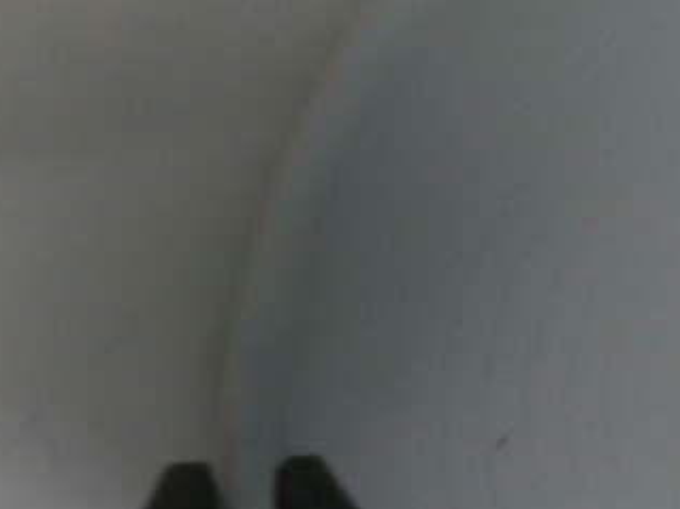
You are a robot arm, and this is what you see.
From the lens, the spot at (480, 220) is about 139 millimetres away.
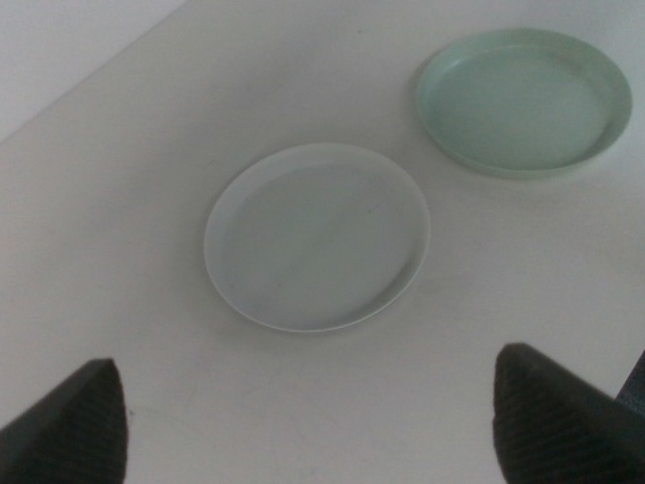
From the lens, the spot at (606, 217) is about 506 millimetres away.
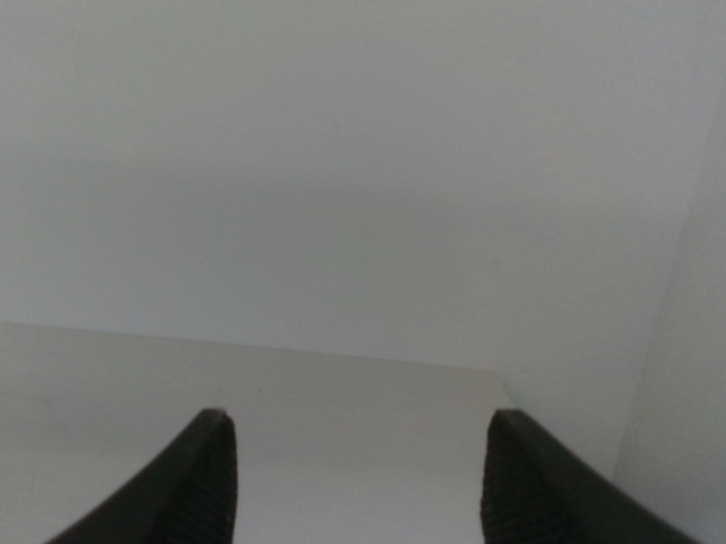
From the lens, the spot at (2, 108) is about 591 millimetres away.
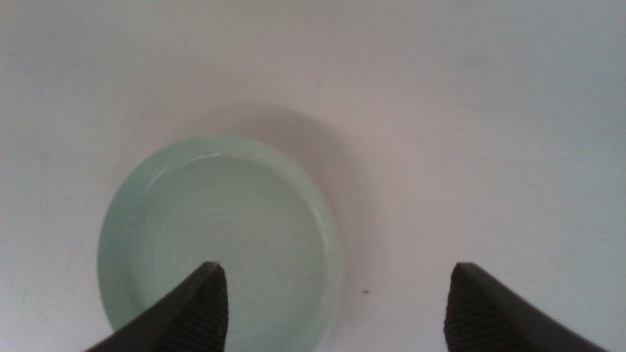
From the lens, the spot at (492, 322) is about 90 millimetres away.
